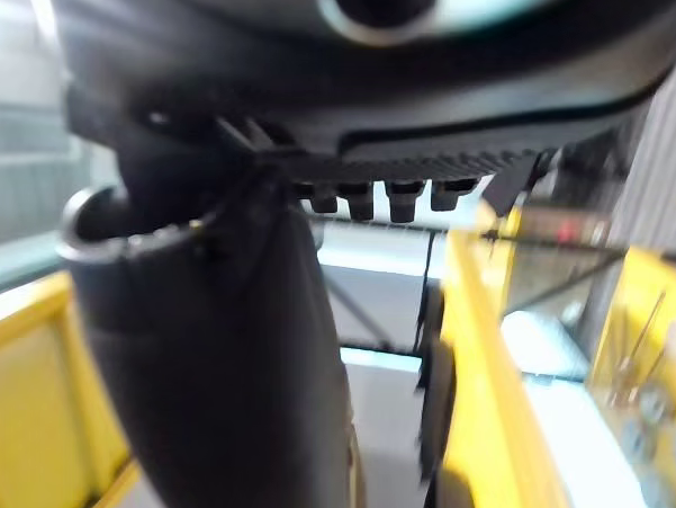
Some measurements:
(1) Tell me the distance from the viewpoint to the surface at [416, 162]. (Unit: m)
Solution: Looks like 0.067 metres.
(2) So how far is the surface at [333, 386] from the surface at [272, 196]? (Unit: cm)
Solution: Close to 4.0 centimetres.
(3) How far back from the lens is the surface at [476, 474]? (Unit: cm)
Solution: The surface at [476, 474] sits about 36.6 centimetres away.
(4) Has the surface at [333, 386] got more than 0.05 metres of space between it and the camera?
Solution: Yes
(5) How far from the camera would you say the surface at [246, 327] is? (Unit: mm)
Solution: 52 millimetres.
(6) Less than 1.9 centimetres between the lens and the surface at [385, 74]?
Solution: No
